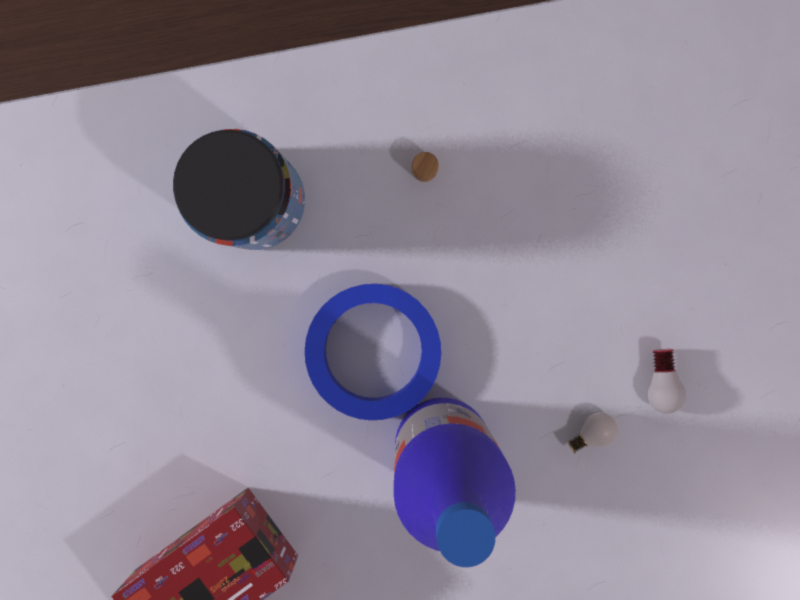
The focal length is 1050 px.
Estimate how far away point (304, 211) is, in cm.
83.4
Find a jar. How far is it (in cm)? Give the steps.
Position in the image: (238, 190)
Edge pixels: (197, 232), (278, 151)
Span in pixels = √((278 - 197)² + (232 - 151)²) = 115 px
True span ≈ 7.7 cm
Depth = focal length × true span / span in pixels = 1050 × 7.7 / 115 = 70.3 cm
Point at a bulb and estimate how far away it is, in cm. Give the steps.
Position in the image: (595, 432)
Edge pixels: (579, 450), (612, 417)
Span in pixels = √((612 - 579)² + (450 - 417)²) = 47 px
True span ≈ 3.8 cm
Depth = focal length × true span / span in pixels = 1050 × 3.8 / 47 = 84.9 cm
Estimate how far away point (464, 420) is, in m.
0.710
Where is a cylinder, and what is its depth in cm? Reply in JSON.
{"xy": [425, 166], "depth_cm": 80.4}
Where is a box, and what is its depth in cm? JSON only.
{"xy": [218, 559], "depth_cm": 76.5}
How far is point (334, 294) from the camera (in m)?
0.835
